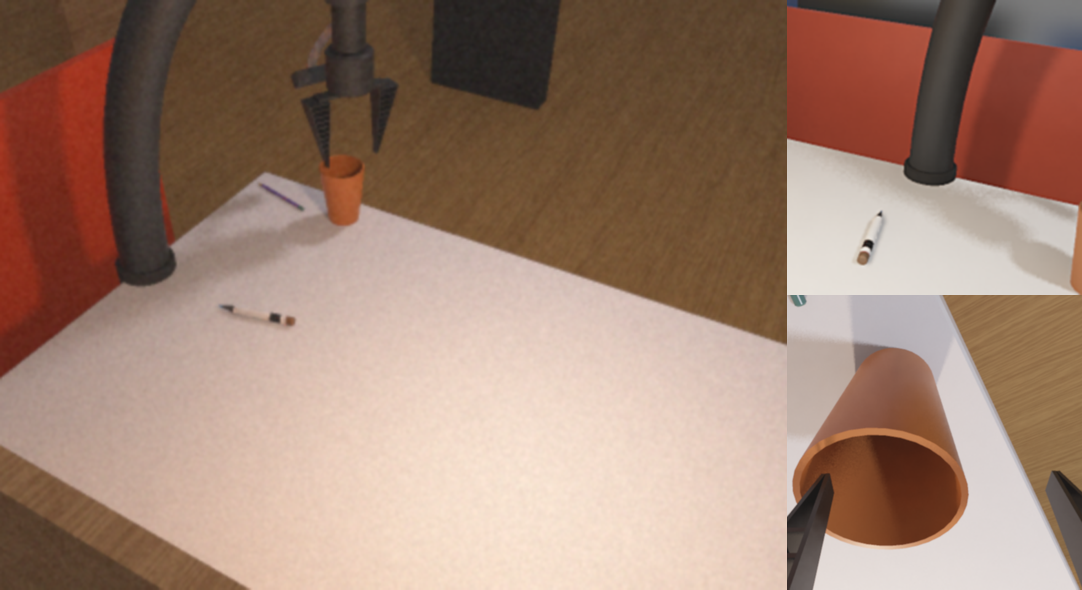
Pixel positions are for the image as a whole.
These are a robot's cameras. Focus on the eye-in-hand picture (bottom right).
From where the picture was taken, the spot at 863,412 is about 12.8 centimetres away.
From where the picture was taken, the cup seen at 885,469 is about 19.4 centimetres away.
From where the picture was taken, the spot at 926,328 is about 19.5 centimetres away.
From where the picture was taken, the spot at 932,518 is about 16.2 centimetres away.
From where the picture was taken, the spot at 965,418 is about 23.5 centimetres away.
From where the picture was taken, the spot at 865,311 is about 18.7 centimetres away.
